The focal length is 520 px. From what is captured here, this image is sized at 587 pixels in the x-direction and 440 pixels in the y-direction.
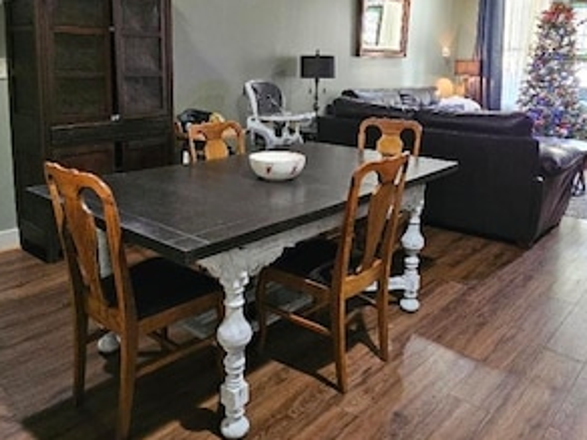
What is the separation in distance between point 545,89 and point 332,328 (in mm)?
5912

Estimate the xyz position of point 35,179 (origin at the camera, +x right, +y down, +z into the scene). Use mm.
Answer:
(-1589, -272, 3261)

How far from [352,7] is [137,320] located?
16.8 ft

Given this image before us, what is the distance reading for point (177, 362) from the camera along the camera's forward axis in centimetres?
233

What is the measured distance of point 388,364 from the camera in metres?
2.33

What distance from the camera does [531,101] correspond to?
675 centimetres

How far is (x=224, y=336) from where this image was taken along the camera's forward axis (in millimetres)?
1772

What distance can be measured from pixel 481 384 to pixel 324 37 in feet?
14.2

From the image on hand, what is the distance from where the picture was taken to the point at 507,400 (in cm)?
212

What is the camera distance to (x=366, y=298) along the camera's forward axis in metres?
2.89

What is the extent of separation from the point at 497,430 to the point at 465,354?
48cm

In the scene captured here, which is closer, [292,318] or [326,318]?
[292,318]

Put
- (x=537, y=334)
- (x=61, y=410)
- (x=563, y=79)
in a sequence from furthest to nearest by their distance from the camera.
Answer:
(x=563, y=79)
(x=537, y=334)
(x=61, y=410)

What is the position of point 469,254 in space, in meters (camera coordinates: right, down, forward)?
(1.19, 0.20, 3.57)

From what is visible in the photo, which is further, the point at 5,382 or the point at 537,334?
the point at 537,334

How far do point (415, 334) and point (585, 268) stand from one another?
152 centimetres

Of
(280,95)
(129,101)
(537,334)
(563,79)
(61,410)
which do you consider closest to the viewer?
(61,410)

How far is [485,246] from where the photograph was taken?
3.71 meters

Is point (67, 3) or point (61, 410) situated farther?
point (67, 3)

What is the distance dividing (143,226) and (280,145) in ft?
8.76

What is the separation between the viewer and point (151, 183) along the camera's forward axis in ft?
7.17

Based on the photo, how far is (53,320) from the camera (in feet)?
8.69

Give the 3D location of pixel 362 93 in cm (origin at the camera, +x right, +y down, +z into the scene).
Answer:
(81, -149, 588)
